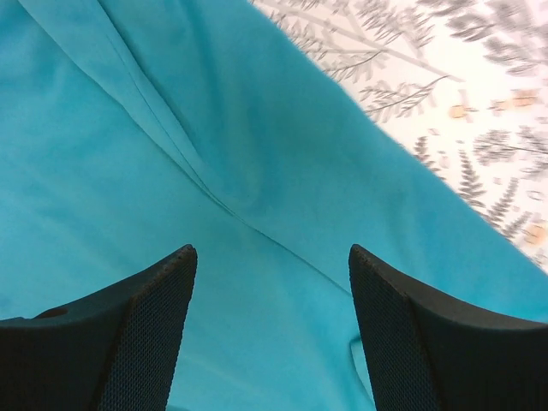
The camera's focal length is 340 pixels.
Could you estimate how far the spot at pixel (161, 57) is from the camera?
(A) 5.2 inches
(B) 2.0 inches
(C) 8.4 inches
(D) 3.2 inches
C
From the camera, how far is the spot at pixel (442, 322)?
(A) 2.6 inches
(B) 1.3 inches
A
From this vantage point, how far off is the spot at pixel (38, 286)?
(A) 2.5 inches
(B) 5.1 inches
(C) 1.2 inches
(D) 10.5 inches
D
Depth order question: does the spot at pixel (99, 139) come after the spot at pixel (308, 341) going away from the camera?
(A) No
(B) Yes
A
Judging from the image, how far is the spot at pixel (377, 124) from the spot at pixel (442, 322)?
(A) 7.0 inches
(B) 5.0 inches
A
